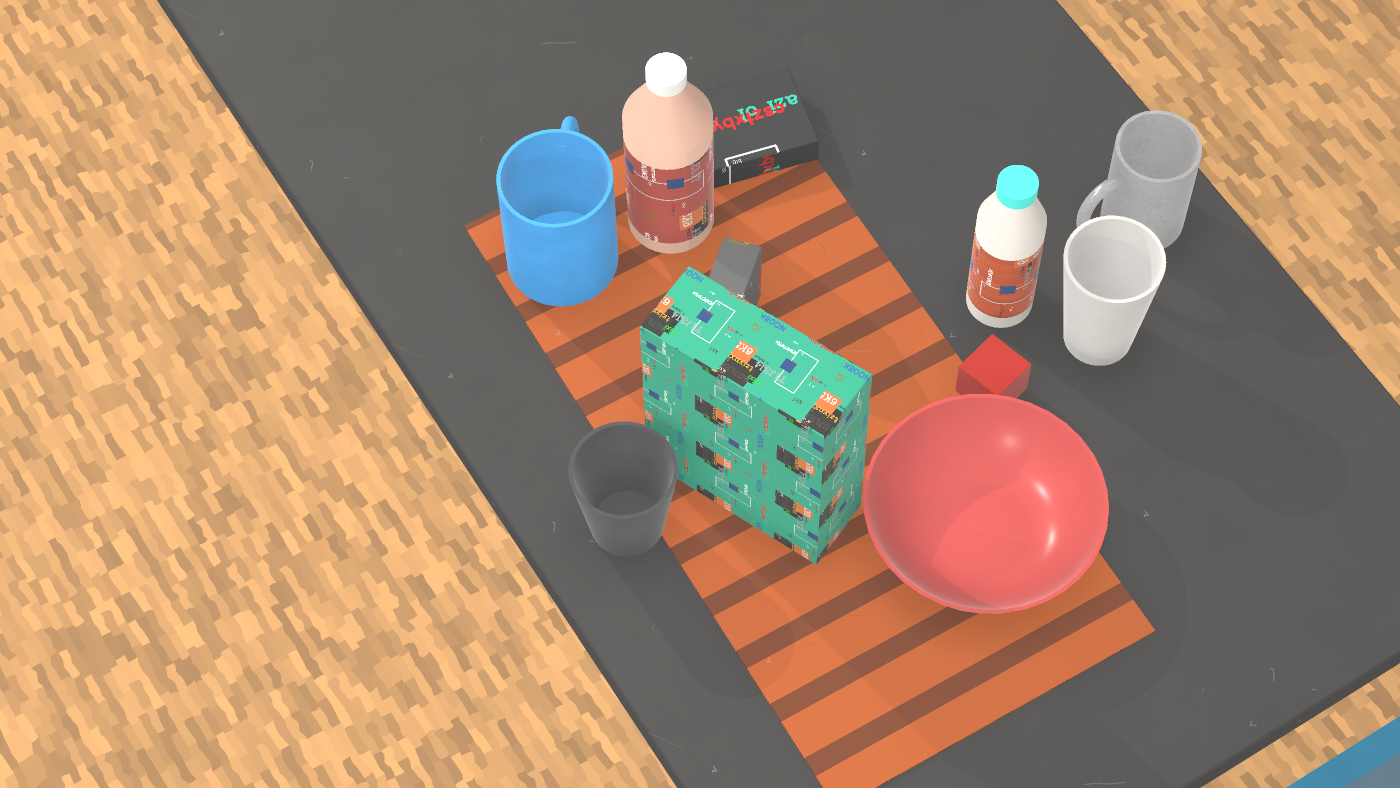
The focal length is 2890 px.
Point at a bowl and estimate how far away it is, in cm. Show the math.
Position in the image: (985, 503)
Edge pixels: (863, 504), (1108, 504)
Span in pixels = 1108 - 863 = 245 px
Real span: about 17.7 cm
Depth = focal length * real span / span in pixels = 2890 * 17.7 / 245 = 208.8 cm
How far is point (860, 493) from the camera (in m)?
2.121
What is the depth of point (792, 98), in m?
2.285
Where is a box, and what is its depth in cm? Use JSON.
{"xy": [756, 413], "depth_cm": 198.0}
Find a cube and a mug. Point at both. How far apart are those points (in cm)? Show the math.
Cube: at (993, 371), depth: about 215.3 cm
Mug: at (1150, 174), depth: about 226.2 cm
Offset in the image plane: about 20.5 cm
Depth offset = 226.2 - 215.3 = 10.9 cm
Distance = sqrt(offset in the image plane^2 + depth offset^2) = sqrt(20.5^2 + 10.9^2) = 23.2 cm
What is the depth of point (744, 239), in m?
2.255
